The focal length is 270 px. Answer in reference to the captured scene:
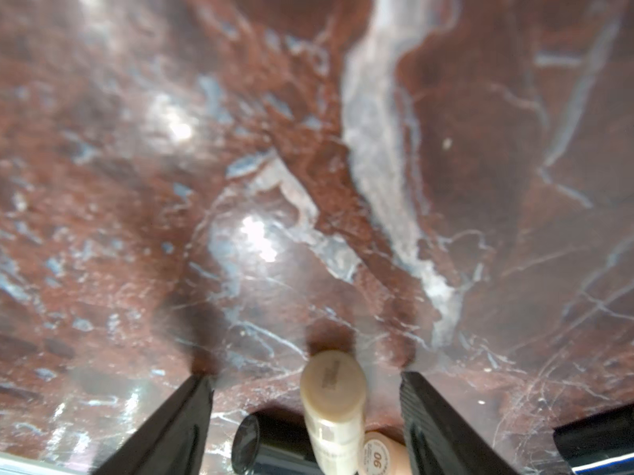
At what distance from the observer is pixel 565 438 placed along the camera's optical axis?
0.455ft

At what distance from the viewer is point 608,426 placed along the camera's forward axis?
12.9cm

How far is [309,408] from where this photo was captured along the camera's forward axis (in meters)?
0.074

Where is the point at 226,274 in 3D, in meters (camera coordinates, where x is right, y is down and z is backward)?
(-0.022, 0.008, -0.063)

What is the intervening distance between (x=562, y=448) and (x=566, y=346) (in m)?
0.089

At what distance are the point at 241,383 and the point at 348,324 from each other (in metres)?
0.050

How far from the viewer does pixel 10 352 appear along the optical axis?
0.078 m

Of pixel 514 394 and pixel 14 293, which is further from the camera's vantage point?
pixel 514 394

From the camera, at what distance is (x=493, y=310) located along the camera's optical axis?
7.8 cm

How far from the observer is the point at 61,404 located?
0.336 feet

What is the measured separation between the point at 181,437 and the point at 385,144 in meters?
0.088

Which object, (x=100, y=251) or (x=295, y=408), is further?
(x=295, y=408)

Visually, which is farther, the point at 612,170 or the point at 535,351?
the point at 535,351

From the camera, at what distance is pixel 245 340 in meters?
0.081

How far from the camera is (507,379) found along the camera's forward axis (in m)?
0.106

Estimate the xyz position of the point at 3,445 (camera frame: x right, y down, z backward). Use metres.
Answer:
(-0.161, 0.100, -0.128)

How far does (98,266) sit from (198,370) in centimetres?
4.9

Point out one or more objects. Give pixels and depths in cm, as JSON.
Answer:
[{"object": "pale gold lipstick", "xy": [333, 395], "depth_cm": 7.3}]
